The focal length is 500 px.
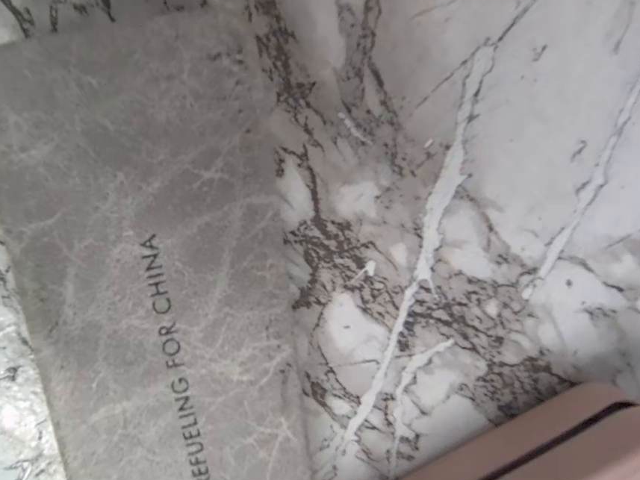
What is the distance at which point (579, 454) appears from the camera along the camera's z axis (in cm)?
18.6

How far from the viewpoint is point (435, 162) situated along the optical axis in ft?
0.560

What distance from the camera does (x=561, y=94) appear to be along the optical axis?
180 millimetres

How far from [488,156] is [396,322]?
58 mm

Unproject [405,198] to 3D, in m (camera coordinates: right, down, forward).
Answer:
(0.025, -0.012, 0.170)

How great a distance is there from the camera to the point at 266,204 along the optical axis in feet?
0.393

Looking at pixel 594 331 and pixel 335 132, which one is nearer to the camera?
pixel 335 132

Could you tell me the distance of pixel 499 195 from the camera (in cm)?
18.2

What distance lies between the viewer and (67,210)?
0.103m

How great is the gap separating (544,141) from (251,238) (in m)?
0.110

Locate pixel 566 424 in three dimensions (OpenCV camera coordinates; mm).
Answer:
(80, 59, 195)

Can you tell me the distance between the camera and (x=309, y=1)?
0.145 m

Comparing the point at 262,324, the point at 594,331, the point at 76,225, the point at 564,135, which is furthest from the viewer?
the point at 594,331

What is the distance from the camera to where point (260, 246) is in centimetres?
12.1

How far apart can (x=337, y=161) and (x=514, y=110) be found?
0.059 m

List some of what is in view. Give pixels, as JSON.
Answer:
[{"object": "grey rectangular glasses case", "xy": [139, 313]}]

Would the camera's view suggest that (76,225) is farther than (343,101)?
No

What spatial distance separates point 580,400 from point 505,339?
1.27 inches
